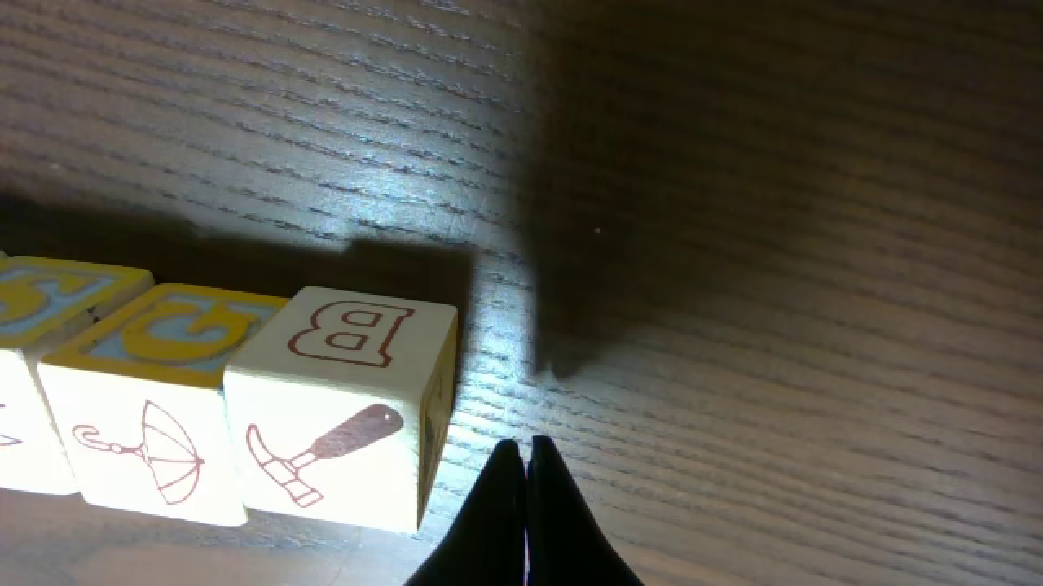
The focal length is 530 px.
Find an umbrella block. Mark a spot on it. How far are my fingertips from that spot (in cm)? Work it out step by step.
Where the fingertips would meet: pixel (515, 484), depth: about 9.5 cm
Umbrella block: pixel (132, 375), depth: about 7.8 cm
Forward = object depth - fingertip depth = 7.8 - 9.5 = -1.7 cm
Right of the fingertips: about -5.7 cm
Down from the fingertips: about -2.2 cm
Distance = sqrt(forward^2 + right^2 + down^2) = sqrt((-1.7)^2 + (-5.7)^2 + (-2.2)^2) = 6.3 cm
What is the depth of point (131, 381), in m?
0.078
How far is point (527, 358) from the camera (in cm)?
10.6
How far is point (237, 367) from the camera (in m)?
0.076
